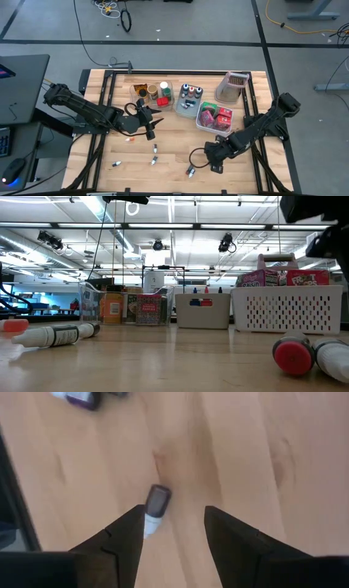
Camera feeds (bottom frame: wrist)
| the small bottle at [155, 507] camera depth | 16.9cm |
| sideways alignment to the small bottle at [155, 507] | left: 1.4cm |
